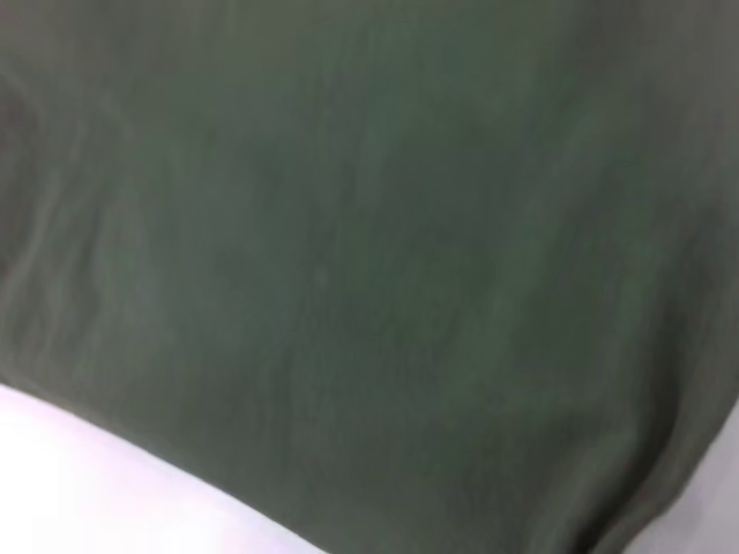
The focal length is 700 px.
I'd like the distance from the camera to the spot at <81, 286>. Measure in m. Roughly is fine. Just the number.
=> 0.30
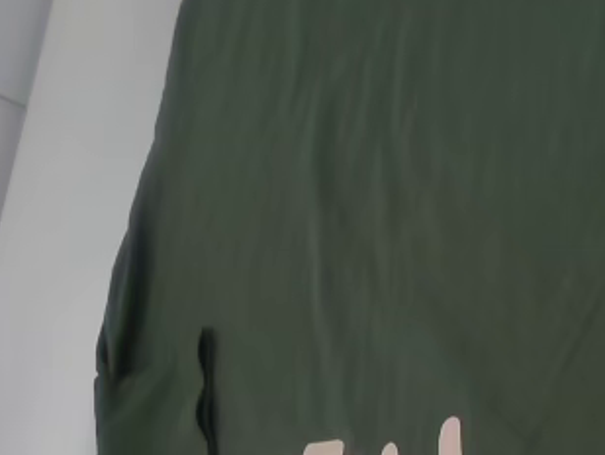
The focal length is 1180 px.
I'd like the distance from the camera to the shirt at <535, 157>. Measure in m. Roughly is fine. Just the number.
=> 0.43
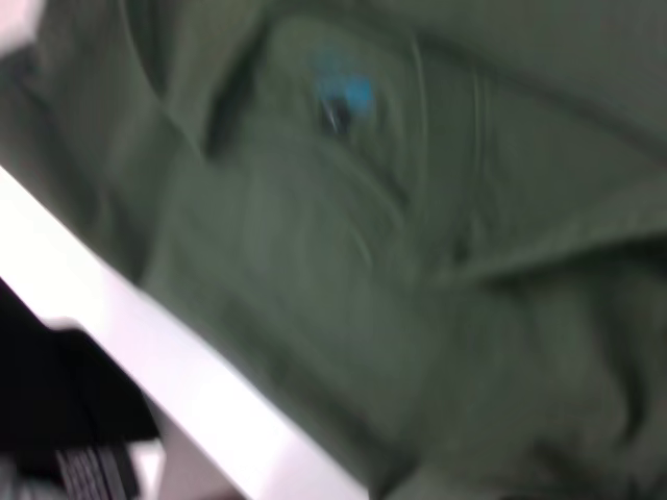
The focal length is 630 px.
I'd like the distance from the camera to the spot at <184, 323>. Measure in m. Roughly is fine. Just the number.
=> 0.38
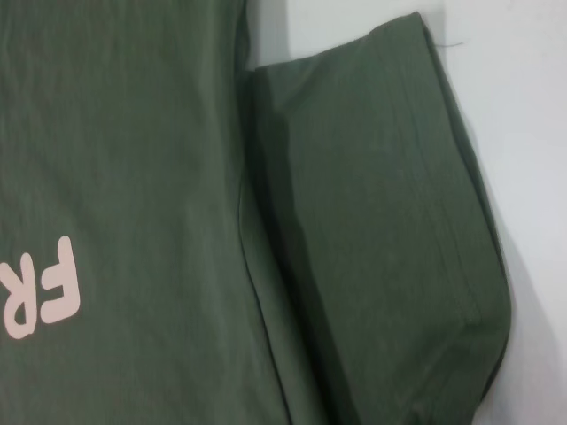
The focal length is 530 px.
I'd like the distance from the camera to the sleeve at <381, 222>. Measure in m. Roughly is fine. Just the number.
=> 0.22
